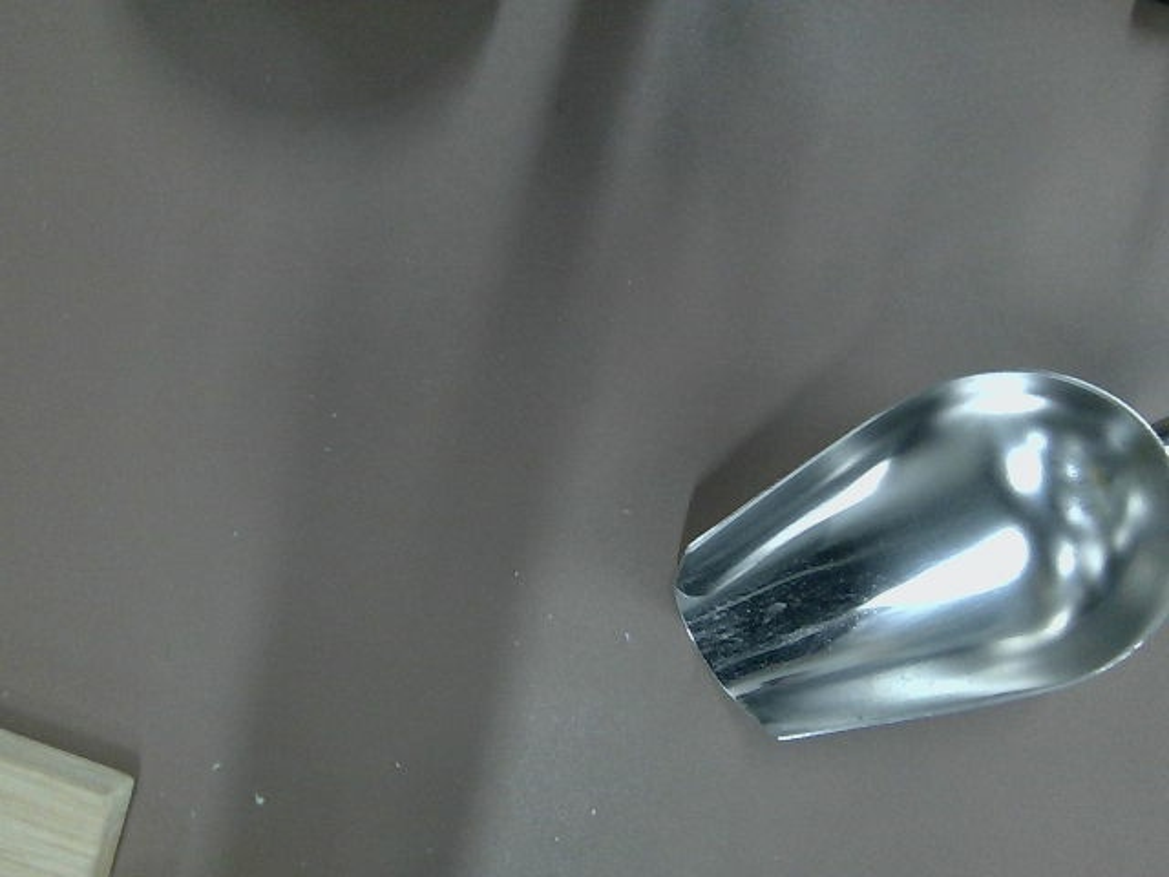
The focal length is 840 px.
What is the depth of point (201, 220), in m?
0.286
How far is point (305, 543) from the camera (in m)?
0.291
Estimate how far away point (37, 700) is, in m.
0.299
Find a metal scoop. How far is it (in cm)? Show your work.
Position in the image: (968, 556)
Endpoints: (897, 407), (960, 709)
Size in the image = sqrt((960 - 897)**2 + (709 - 407)**2) = 309 px
Actual size ~ 9.8 cm
Depth = focal length * actual size / size in the image = 840 * 9.8 / 309 = 26.6 cm
